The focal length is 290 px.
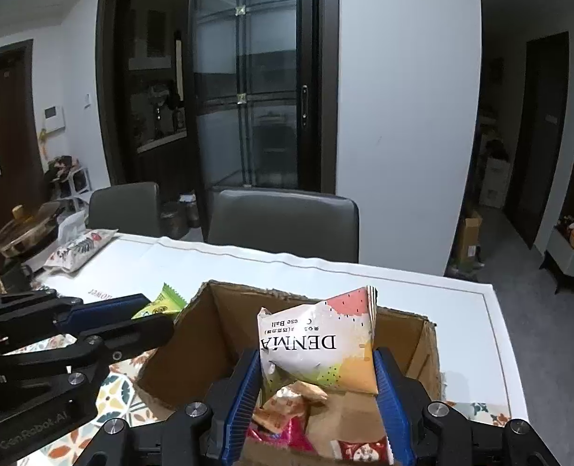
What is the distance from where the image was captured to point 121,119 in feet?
5.640

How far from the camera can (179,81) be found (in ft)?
9.941

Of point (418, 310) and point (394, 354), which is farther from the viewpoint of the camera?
point (418, 310)

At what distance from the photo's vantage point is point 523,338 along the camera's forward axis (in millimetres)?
1132

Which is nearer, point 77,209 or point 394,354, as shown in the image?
point 394,354

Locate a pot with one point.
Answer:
[27,229]

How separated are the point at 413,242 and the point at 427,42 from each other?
0.952m

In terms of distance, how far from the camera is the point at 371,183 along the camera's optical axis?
126.9 centimetres

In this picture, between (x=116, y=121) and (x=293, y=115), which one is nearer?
(x=293, y=115)

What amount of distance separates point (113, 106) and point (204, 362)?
6.633 ft

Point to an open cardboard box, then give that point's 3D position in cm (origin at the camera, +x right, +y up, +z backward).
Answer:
(420, 351), at (12.4, -10.9, -23.4)

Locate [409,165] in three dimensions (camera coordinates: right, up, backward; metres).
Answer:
(0.524, 0.311, -1.168)

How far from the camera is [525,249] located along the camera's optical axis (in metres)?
1.967

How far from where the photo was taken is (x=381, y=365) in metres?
0.088

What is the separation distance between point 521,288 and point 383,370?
216.6 centimetres

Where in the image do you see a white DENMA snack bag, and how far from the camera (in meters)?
[316, 342], 0.104 meters

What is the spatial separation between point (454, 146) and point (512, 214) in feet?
7.294

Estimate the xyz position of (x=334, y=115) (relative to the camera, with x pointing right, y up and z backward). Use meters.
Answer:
(0.193, 0.517, -1.186)

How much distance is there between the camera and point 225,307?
0.309 meters

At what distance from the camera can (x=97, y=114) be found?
1576 mm
